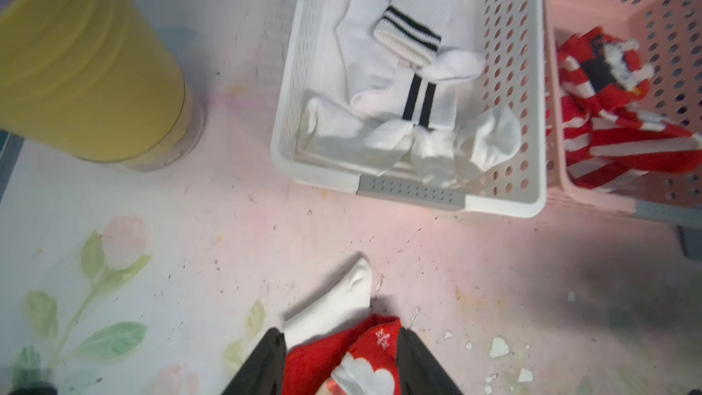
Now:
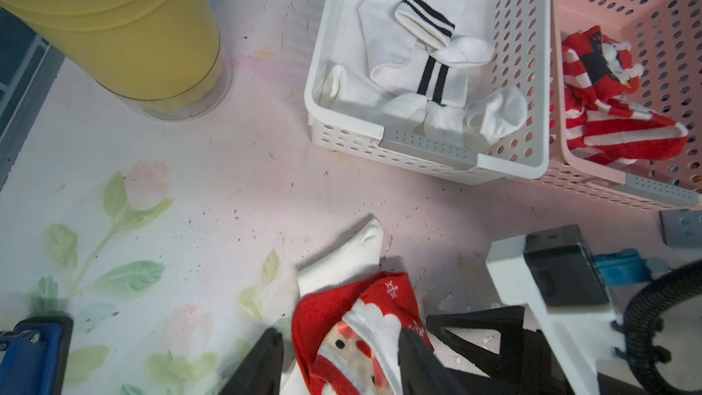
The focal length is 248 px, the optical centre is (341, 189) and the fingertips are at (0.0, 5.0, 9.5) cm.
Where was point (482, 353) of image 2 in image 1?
out of view
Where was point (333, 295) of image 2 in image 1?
[321, 347]
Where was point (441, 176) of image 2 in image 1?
[433, 207]
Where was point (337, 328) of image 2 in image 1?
[327, 386]
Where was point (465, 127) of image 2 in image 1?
[456, 151]
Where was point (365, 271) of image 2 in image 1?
[355, 316]
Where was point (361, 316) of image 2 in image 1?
[351, 373]
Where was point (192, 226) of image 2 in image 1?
[172, 282]
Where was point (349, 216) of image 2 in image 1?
[336, 256]
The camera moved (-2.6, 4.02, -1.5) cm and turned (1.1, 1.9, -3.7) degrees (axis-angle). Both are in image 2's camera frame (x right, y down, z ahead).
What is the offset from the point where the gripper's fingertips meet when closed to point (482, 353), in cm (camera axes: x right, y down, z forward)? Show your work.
In image 1: out of view, so can't triangulate
Depth by eye ≈ 20.0 cm
Right of the camera ≈ 11.5 cm
Down from the camera ≈ 12.3 cm
From the fingertips = (right, down, depth) - fingertips = (11.5, 12.3, 20.0) - (0.0, 5.0, 9.5) = (11.5, 7.3, 10.5) cm
Between the fingers? no
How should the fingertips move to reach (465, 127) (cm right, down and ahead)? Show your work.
In image 1: (456, 151)
Lens distortion: small
Without the rotation = (456, 151) rotated by (-1.1, -1.9, 3.7) degrees = (448, 163)
Shift in y = 163 - 127 = 36 px
Pixels from centre = 163 - 189 = -26 px
Depth = (focal length * move down - pixels from centre * move ahead) / shift = (248 * 4.02 - (-26) * (-1.5)) / 36 = (996.96 - 39) / 36 = 957.96 / 36 = 26.6 cm
Right of the camera ≈ 13.4 cm
Down from the camera ≈ -6.3 cm
From the fingertips = (right, down, depth) - fingertips = (13.4, -6.3, 26.6) - (0.0, 5.0, 9.5) = (13.4, -11.3, 17.1) cm
Between the fingers? no
